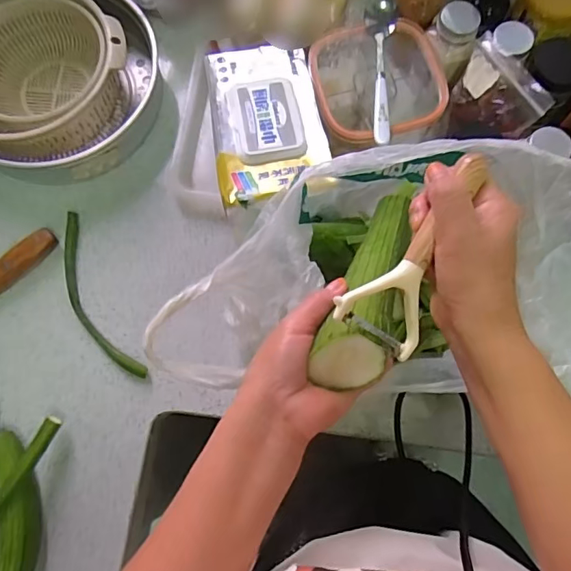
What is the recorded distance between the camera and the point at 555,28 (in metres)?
0.55

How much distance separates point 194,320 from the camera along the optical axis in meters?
0.56

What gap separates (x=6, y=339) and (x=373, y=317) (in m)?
0.43

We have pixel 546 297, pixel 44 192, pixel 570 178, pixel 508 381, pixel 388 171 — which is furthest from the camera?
pixel 44 192

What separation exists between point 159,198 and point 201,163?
0.225 feet

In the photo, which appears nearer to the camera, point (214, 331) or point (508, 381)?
point (508, 381)

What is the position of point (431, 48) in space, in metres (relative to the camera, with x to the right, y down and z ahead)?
(0.161, -0.261, 0.557)

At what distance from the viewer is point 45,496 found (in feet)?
1.70

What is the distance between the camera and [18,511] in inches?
19.06

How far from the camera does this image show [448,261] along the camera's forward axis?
30.9 centimetres

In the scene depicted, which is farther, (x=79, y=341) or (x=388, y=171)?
(x=79, y=341)

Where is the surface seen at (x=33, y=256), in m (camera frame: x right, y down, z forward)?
(-0.285, -0.033, 0.573)

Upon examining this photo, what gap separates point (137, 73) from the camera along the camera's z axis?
2.122 feet

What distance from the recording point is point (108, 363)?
1.821 feet

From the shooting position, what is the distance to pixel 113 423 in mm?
538

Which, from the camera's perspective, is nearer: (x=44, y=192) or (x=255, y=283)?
(x=255, y=283)

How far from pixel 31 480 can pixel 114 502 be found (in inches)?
3.32

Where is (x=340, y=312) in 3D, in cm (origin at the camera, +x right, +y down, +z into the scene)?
(3.4, 1.7, 31.7)

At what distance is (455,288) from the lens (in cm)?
30.9

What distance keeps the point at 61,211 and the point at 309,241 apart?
0.33 meters

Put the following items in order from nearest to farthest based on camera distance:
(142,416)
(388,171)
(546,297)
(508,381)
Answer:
(508,381), (546,297), (388,171), (142,416)

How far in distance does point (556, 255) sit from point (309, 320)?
0.693 ft

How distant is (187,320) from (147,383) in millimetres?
80
